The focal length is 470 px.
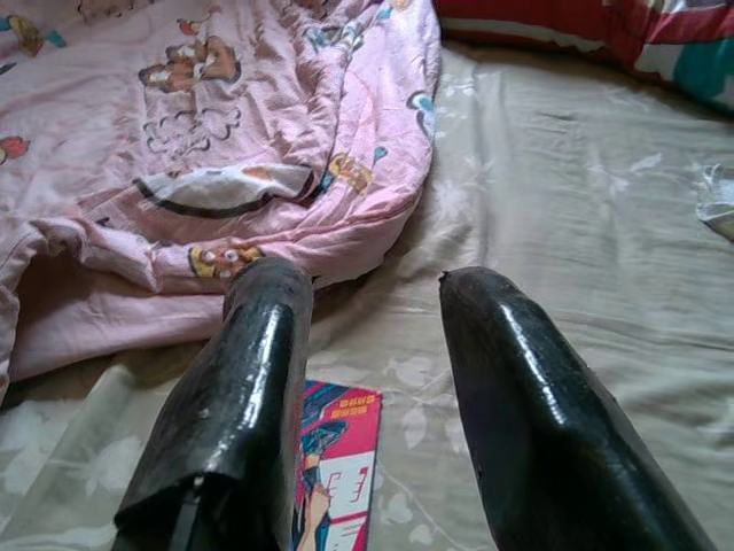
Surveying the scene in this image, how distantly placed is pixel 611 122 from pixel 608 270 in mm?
344

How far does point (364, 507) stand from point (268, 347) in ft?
1.00

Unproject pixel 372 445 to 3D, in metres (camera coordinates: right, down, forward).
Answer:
(0.006, 0.136, 0.357)

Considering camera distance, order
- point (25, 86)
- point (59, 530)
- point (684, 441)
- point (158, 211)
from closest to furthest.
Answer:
point (59, 530)
point (684, 441)
point (158, 211)
point (25, 86)

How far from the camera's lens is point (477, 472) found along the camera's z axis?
0.275ft

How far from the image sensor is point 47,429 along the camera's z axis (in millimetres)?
353

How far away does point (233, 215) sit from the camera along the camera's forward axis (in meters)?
0.47

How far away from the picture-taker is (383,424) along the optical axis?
0.37m

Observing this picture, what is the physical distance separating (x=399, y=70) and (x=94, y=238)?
53.2 centimetres

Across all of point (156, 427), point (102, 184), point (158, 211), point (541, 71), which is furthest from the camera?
point (541, 71)

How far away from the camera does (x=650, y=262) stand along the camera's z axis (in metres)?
0.52

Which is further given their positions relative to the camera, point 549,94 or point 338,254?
point 549,94

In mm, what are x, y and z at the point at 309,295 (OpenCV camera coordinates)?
(-11, 5, 89)

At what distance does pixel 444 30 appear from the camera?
941 mm

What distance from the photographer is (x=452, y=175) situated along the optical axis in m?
0.61

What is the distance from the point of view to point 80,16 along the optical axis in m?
0.91

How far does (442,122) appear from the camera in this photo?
0.71 m

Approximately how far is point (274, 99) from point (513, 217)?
406mm

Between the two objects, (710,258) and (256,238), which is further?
(710,258)

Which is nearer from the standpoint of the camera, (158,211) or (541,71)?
(158,211)

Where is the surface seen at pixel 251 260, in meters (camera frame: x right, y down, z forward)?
(-0.103, -0.010, 0.422)

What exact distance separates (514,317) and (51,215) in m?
0.55

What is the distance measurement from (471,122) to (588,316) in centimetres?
38.4
